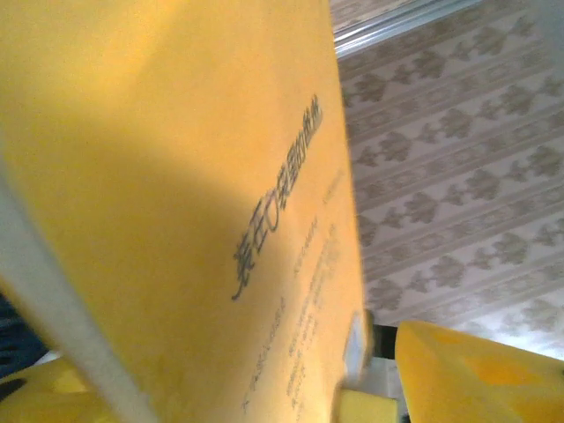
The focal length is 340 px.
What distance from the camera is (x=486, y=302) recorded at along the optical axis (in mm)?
692

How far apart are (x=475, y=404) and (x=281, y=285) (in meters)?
0.050

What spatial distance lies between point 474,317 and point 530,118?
1.418ft

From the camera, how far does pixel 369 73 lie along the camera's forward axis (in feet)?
2.469

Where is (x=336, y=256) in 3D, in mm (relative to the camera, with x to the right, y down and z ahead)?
(21, 18, 144)

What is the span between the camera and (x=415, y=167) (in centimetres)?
72.7

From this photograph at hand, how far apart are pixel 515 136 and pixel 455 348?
80.3 cm

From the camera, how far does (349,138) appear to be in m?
0.745

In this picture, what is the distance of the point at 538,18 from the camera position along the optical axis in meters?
0.726

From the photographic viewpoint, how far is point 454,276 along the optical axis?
0.702m

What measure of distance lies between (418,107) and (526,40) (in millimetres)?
269

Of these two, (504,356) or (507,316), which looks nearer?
(504,356)

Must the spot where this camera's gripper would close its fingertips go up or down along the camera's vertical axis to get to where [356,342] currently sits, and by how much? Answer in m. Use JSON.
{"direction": "down", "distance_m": 0.036}

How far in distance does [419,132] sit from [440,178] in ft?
0.353

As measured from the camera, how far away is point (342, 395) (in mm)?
151

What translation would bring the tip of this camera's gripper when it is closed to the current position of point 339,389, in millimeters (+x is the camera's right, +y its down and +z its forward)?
(22, 44, 58)

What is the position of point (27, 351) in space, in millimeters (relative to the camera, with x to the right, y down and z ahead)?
(-218, 118, 287)

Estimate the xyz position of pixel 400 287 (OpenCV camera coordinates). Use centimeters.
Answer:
(23.9, 15.7, 70.9)

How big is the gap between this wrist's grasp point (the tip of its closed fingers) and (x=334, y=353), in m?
0.058

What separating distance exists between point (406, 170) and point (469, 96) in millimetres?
209

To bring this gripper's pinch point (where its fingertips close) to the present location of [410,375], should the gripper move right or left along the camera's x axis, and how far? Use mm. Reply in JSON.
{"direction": "right", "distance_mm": 29}

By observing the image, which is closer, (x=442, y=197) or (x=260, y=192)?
(x=260, y=192)

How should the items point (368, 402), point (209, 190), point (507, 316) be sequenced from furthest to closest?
point (507, 316) → point (368, 402) → point (209, 190)

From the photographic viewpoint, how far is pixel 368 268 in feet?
2.354

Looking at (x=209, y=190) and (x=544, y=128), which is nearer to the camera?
(x=209, y=190)

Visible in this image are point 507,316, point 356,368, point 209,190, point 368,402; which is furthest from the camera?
point 507,316

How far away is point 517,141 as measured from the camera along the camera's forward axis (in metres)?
0.712
